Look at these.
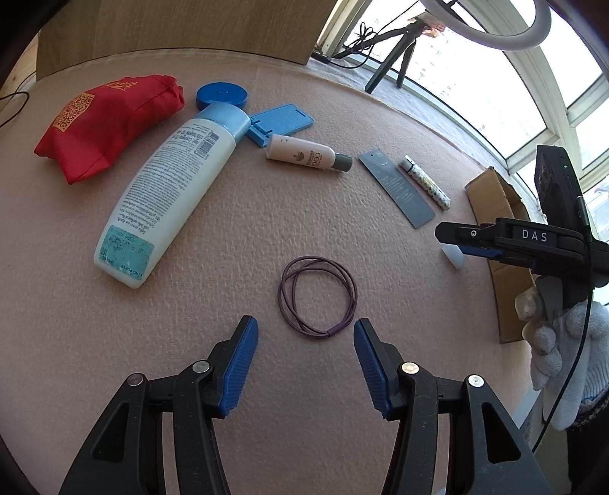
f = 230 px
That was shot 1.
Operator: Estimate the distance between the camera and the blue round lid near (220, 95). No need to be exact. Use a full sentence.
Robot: Measured from the camera, the blue round lid near (220, 95) is 0.17 meters away.
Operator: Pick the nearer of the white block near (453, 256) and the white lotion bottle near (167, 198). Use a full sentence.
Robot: Looking at the white block near (453, 256) and the white lotion bottle near (167, 198), the camera sits closer to the white lotion bottle.
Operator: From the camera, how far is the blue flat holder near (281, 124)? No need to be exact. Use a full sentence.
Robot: Relative to the camera, the blue flat holder near (281, 124) sits at a depth of 0.19 meters.
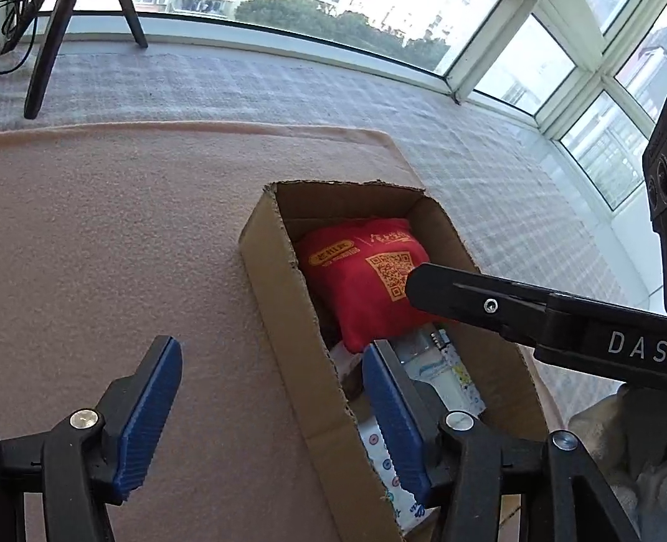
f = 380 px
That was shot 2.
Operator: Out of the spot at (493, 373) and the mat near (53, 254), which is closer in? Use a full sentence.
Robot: Of the spot at (493, 373) and the mat near (53, 254), the camera is closer to the mat near (53, 254).
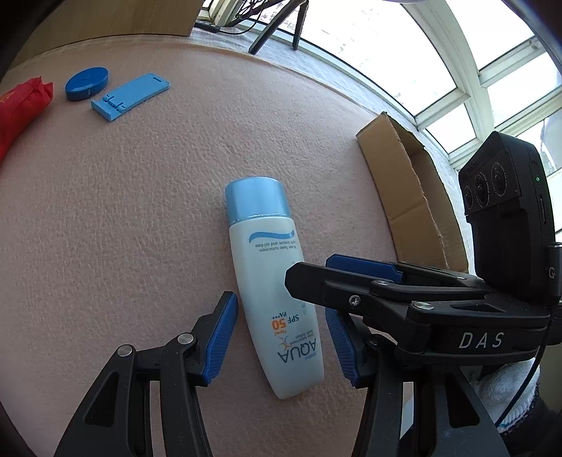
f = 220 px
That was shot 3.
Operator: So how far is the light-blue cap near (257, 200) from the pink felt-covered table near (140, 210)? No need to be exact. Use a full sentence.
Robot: The segment joining the light-blue cap near (257, 200) and the pink felt-covered table near (140, 210) has a length of 0.08 meters.
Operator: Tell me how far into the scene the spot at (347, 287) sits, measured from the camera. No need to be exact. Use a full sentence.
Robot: The z-distance from the camera to the spot at (347, 287) is 0.09 meters.
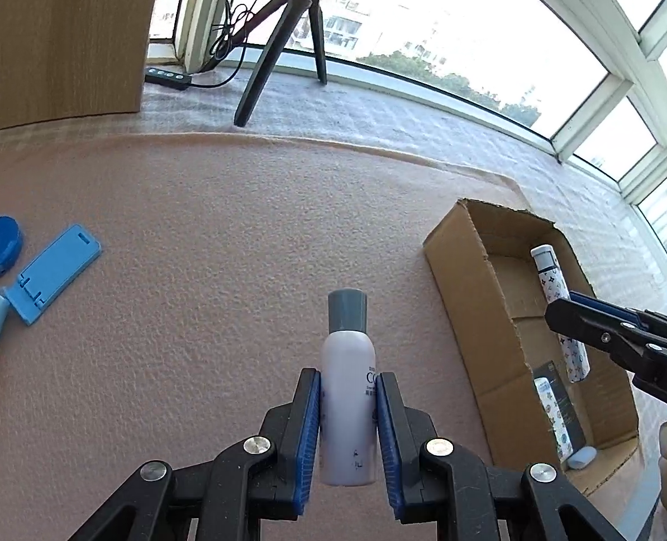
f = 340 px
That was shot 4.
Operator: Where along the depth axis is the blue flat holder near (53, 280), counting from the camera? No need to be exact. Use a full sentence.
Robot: The blue flat holder near (53, 280) is at a depth of 0.17 meters.
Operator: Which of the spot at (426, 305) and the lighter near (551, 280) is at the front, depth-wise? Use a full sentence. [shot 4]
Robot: Of the two, the spot at (426, 305) and the lighter near (551, 280), the one nearest the camera is the lighter near (551, 280).
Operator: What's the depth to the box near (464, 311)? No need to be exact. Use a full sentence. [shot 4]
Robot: Measured from the camera, the box near (464, 311) is 0.26 meters away.
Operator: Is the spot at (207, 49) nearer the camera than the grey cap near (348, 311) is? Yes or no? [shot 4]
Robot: no
